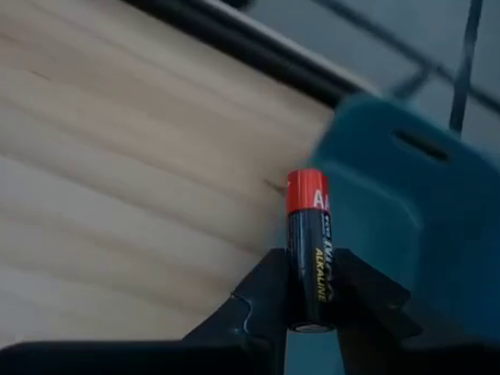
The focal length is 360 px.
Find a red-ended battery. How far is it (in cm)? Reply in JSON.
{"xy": [310, 249], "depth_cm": 9.7}
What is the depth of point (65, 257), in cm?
20.9
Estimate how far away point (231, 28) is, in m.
0.26
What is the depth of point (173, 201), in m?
0.24
